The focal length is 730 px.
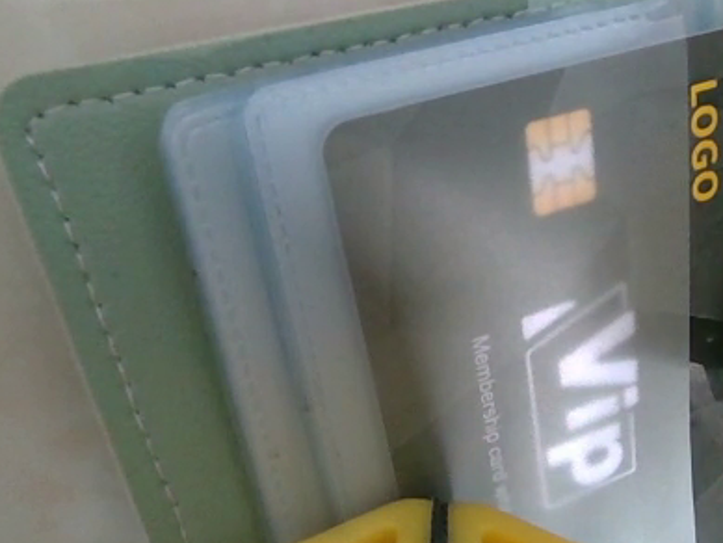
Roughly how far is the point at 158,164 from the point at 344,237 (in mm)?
20

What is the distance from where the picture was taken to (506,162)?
8.1 centimetres

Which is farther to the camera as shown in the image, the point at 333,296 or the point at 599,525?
the point at 599,525

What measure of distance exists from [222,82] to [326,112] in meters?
0.01

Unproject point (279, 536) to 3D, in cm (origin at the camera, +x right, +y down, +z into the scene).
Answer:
(-0.9, 3.1, 8.6)

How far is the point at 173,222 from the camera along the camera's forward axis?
0.08 meters

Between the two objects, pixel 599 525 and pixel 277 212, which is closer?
pixel 277 212

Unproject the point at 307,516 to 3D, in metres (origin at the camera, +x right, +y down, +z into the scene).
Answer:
(-0.006, 0.029, 0.086)

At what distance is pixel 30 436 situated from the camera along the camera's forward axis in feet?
0.27

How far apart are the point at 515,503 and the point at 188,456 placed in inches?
1.67

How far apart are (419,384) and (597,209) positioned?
0.098 ft

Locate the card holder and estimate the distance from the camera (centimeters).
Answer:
[75, 285], 7.6 centimeters

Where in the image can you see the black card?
(595, 285)

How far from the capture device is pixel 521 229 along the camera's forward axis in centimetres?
8.3

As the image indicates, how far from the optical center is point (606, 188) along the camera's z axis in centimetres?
8.6

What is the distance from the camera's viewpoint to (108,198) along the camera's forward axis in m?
0.07

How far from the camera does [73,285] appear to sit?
7.6cm

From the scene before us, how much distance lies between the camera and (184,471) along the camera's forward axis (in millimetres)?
84
